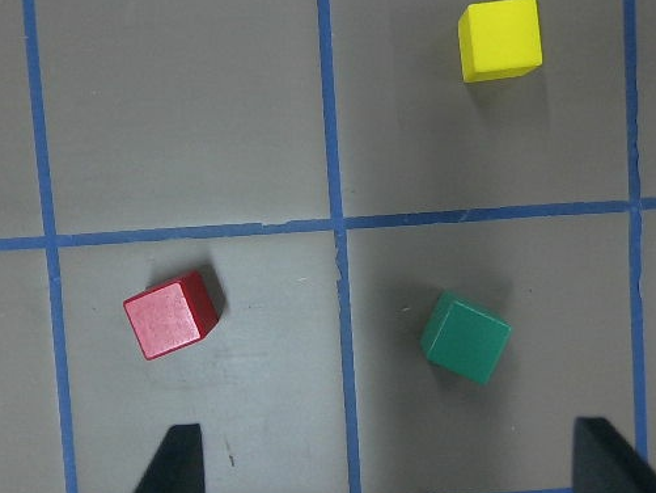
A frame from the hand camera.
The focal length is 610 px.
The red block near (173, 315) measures 63 mm across.
